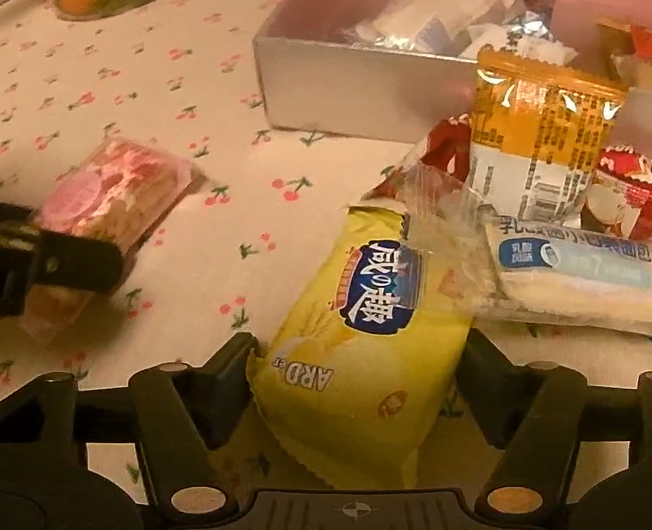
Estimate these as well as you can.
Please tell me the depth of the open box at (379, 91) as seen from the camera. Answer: 21.8 cm, roughly.
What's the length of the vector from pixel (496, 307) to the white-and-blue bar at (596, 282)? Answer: Straight line: 3.1 cm.
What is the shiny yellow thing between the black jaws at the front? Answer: It is a sealed snack packet with a dark blue label.
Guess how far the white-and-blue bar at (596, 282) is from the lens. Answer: The depth is 14.3 cm.
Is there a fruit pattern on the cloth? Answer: Yes, it is printed with little cherries.
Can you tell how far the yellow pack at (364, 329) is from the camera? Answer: Around 13.5 cm.
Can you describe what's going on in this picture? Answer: A black gripper is positioned around a wrapped snack on a cloth printed with small red cherries. Several other packaged snacks lie nearby, and an open box holding more packets sits toward the back. Another dark gripper reaches in from the left, by a pinkish packet.
